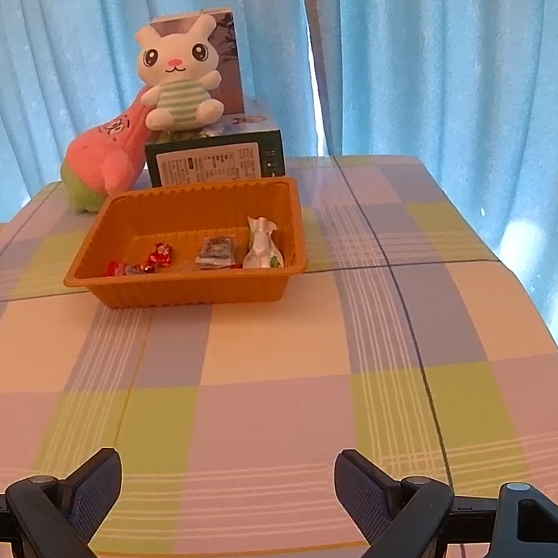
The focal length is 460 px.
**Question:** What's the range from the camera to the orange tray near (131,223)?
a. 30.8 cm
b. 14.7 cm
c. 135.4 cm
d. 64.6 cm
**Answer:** d

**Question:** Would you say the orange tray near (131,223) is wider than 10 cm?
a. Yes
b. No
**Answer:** a

